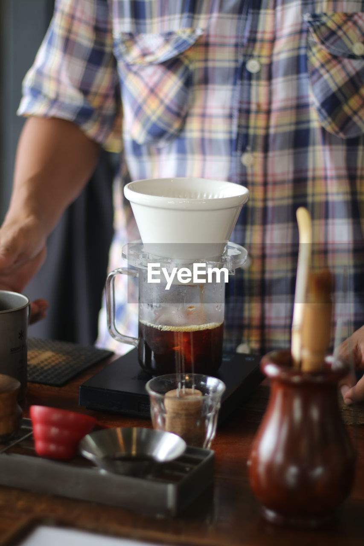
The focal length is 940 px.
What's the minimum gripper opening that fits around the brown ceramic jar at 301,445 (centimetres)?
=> Around 7.1 centimetres
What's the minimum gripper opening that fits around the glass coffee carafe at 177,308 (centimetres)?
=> Around 11.7 centimetres
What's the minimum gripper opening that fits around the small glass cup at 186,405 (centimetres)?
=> Around 6.8 centimetres
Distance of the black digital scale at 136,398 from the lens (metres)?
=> Around 0.854 metres
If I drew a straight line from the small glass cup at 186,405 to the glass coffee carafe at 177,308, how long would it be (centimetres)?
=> Around 12.9 centimetres
